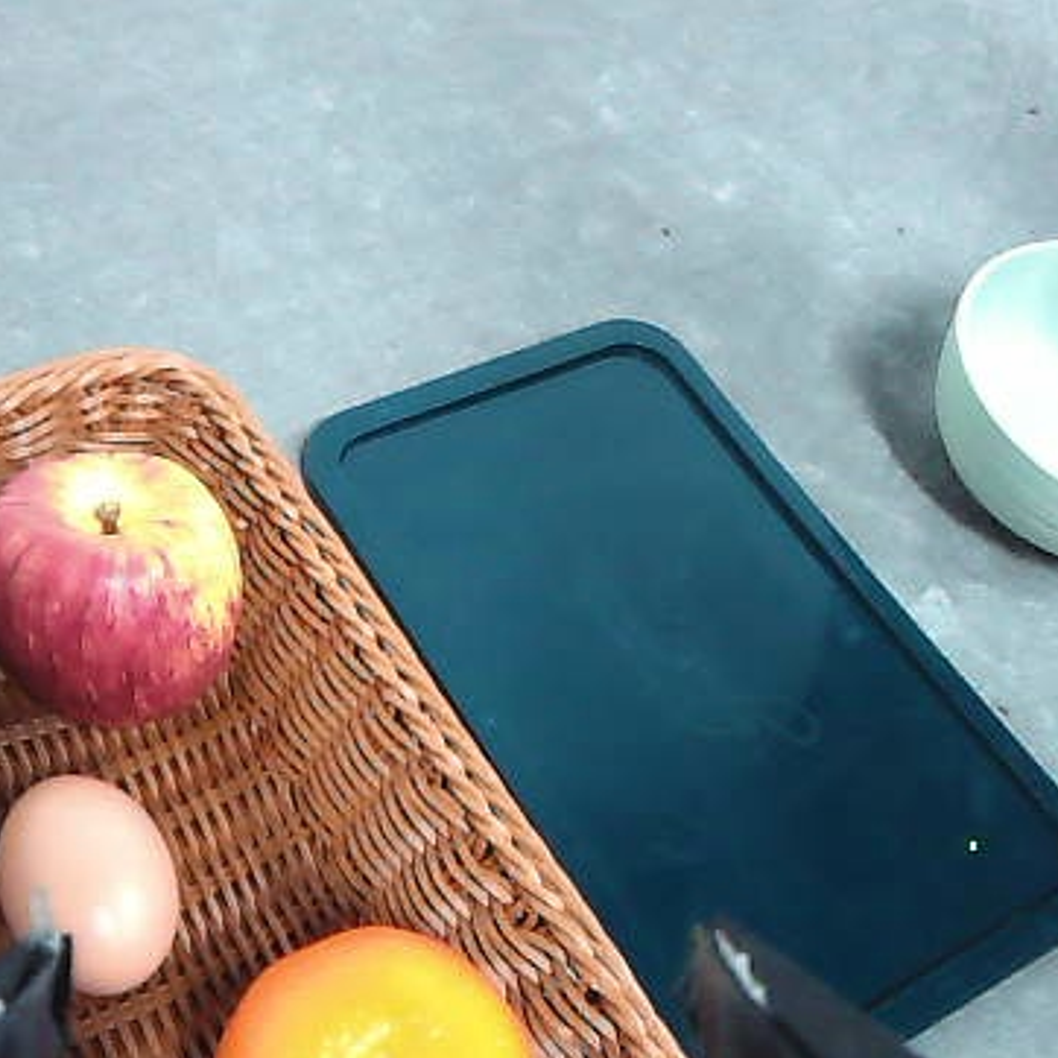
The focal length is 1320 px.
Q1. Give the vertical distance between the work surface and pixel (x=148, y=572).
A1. Its height is 3.2 inches.

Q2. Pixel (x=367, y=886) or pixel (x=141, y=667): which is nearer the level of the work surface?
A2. It's pixel (x=367, y=886).

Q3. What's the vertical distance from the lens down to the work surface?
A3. It's 14.5 inches up.

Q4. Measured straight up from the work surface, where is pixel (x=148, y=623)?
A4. It's 2.8 inches up.

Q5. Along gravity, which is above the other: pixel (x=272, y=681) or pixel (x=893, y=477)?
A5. It's pixel (x=272, y=681).

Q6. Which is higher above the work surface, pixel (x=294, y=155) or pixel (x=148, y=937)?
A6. Pixel (x=148, y=937) is higher.

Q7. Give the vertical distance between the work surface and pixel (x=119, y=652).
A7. Its height is 2.6 inches.

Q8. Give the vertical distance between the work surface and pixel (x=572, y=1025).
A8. It's 2.0 inches up.

